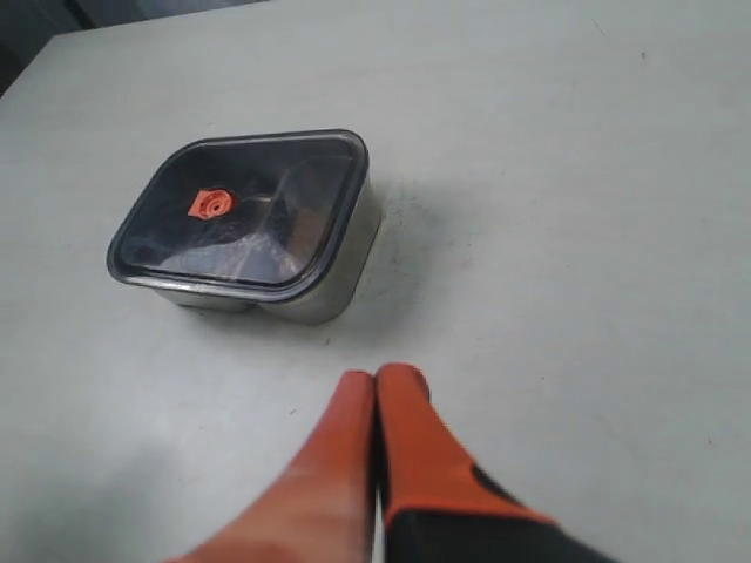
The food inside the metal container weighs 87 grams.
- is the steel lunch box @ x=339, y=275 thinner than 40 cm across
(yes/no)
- yes
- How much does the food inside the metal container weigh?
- 87 grams
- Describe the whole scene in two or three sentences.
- A rectangular metal container with a dark see-through lid sits on a pale, slightly marked surface. The lid has a small orange-red fitting on it. Orange-red gripper fingers reach in from the bottom of the view.
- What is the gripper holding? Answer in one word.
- Nothing
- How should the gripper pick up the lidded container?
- Grip it firmly by its opposite sides and keep it level, rather than pulling on the lid.
